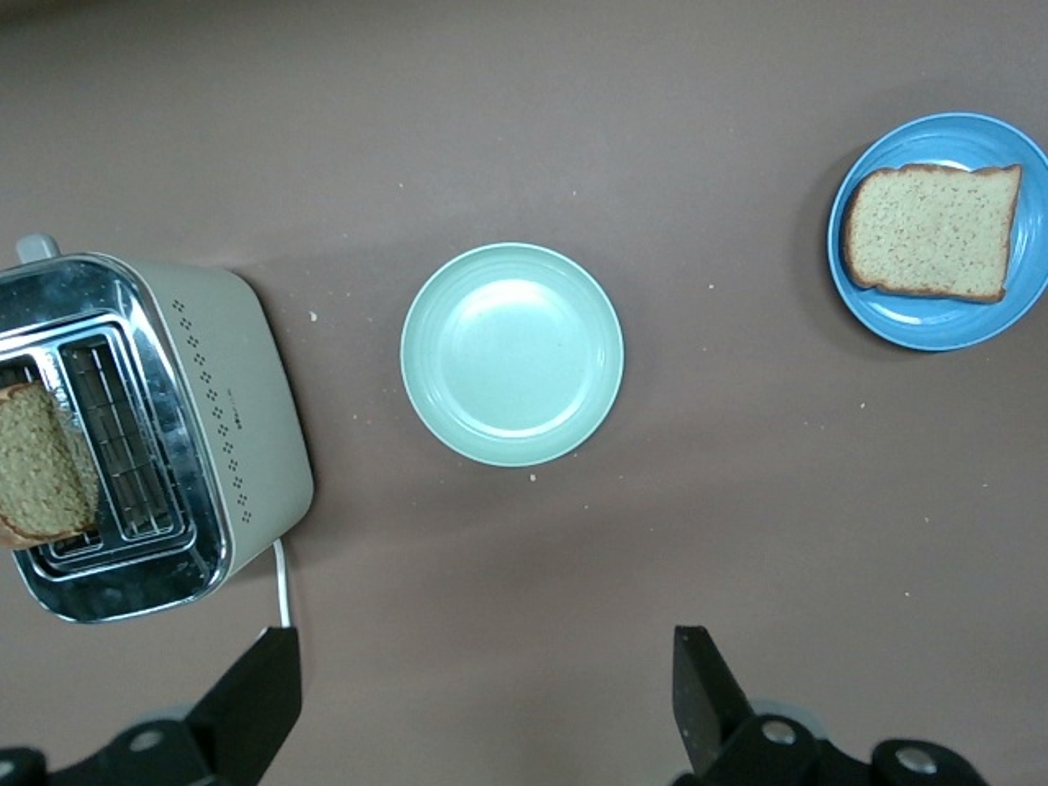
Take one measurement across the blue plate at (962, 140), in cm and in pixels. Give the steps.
True span ≈ 19.7 cm
Opposite edges: (937, 115), (937, 349)
Span in the image = 349 − 115 = 234 px
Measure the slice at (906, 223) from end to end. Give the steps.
True span ≈ 13.8 cm
Opposite edges: (845, 217), (1009, 234)
Span in the image = √((1009 − 845)² + (234 − 217)²) = 165 px
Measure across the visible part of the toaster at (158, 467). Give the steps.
True span ≈ 24.0 cm
Opposite edges: (141, 260), (171, 606)
Span in the image = √((171 − 141)² + (606 − 260)²) = 347 px
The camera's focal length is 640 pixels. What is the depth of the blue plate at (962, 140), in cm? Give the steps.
Depth = focal length × true span / span in the image = 640 × 19.7 / 234 = 53.9 cm
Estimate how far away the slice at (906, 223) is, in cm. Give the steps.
Depth = focal length × true span / span in the image = 640 × 13.8 / 165 = 53.5 cm
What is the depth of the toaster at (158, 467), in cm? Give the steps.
Depth = focal length × true span / span in the image = 640 × 24.0 / 347 = 44.3 cm
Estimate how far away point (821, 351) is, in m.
0.577
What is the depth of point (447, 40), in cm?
55.0
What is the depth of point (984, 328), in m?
0.548
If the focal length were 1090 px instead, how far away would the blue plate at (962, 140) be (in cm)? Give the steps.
Depth = focal length × true span / span in the image = 1090 × 19.7 / 234 = 91.8 cm
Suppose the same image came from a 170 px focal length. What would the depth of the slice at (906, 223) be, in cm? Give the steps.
Depth = focal length × true span / span in the image = 170 × 13.8 / 165 = 14.2 cm
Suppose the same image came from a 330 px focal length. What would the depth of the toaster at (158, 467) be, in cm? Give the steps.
Depth = focal length × true span / span in the image = 330 × 24.0 / 347 = 22.8 cm
